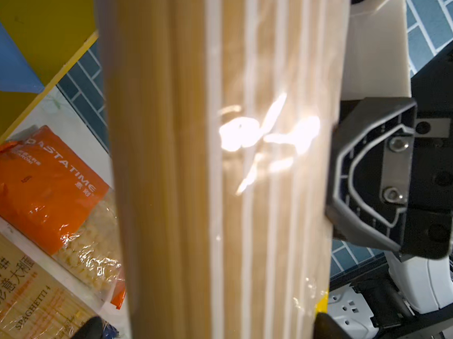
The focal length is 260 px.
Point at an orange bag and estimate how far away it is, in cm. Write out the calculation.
Position in the image: (33, 181)
Edge pixels: (27, 236), (91, 169)
Size in the image = sqrt((91 - 27)**2 + (236 - 169)**2) = 93 px
Physical size ~ 13.7 cm
Depth = focal length * physical size / size in the image = 260 * 13.7 / 93 = 38.3 cm
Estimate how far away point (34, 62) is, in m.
0.324
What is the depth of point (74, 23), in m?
0.303
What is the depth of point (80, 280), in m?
0.385
